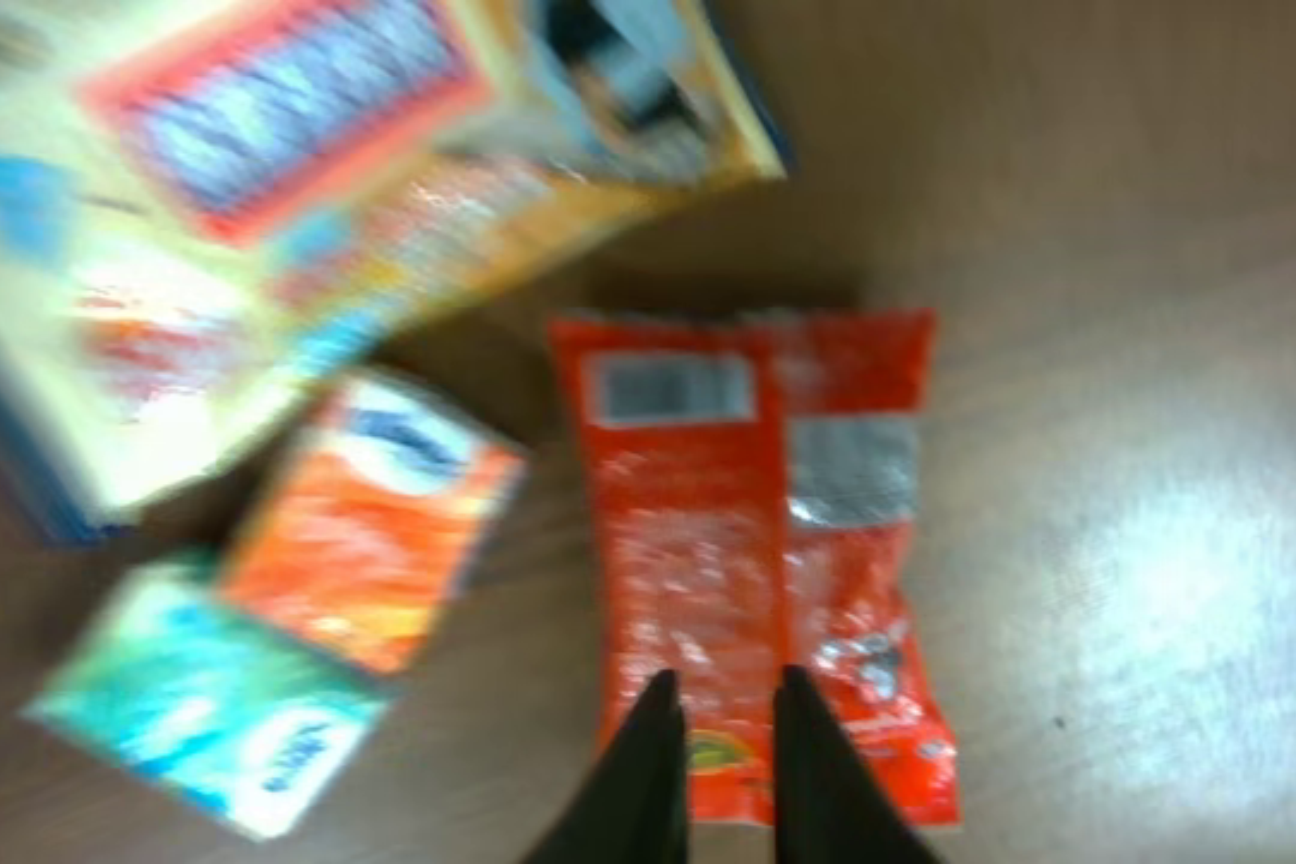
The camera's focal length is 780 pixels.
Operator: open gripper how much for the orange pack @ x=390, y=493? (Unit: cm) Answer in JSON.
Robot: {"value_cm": 5.5}
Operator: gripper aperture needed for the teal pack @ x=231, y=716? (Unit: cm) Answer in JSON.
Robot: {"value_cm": 5.4}
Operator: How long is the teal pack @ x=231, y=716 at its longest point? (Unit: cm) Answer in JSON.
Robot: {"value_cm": 7.6}
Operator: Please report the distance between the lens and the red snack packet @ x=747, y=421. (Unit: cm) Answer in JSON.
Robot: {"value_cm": 21.5}
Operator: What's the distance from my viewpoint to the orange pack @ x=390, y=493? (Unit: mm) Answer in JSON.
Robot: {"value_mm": 215}
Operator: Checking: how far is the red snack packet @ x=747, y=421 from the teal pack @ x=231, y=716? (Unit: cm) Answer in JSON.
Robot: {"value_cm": 16.6}
